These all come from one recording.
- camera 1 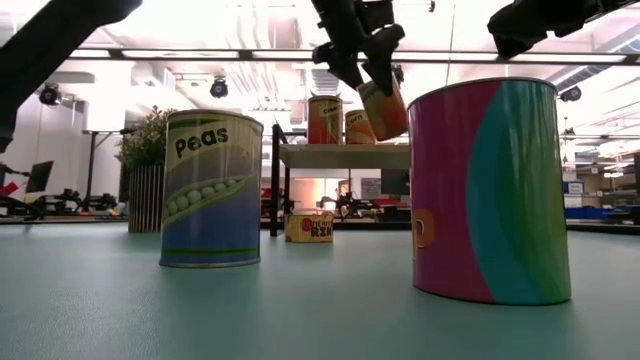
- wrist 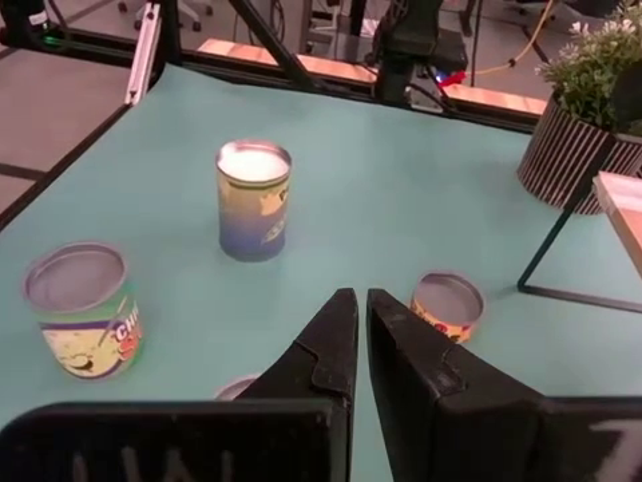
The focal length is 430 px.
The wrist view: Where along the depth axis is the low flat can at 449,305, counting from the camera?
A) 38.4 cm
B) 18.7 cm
A)
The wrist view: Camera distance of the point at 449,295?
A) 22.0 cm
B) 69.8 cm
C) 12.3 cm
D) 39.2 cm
D)
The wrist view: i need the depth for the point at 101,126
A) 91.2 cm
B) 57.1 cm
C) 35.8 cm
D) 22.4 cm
B)
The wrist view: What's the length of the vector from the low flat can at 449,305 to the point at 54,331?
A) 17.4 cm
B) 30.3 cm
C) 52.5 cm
B)
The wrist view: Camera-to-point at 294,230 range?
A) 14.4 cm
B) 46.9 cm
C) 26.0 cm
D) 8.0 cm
B)
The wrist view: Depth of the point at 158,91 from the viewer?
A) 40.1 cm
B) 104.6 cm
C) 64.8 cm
C)
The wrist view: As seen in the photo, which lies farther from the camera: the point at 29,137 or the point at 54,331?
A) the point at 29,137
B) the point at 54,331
A)
